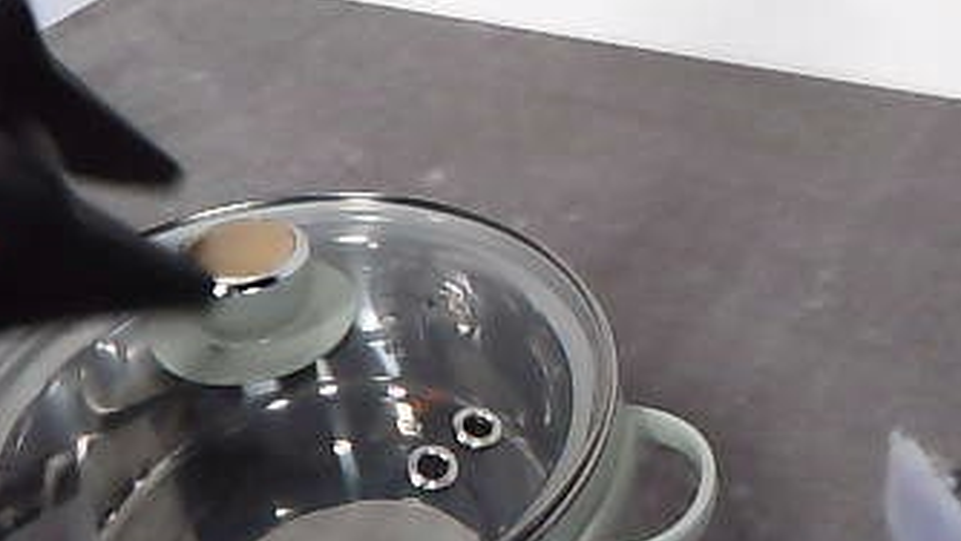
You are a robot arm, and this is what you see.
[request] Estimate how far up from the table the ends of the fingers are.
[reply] Around 0.333 meters.
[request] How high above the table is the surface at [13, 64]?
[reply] Around 0.262 meters.
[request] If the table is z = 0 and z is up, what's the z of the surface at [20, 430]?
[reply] Around 0.119 meters.
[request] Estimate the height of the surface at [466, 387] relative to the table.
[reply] Around 0.078 meters.
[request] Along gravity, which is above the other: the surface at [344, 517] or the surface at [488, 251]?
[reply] The surface at [488, 251].
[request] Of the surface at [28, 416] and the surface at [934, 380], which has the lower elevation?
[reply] The surface at [934, 380].
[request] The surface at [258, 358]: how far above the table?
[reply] Around 0.162 meters.
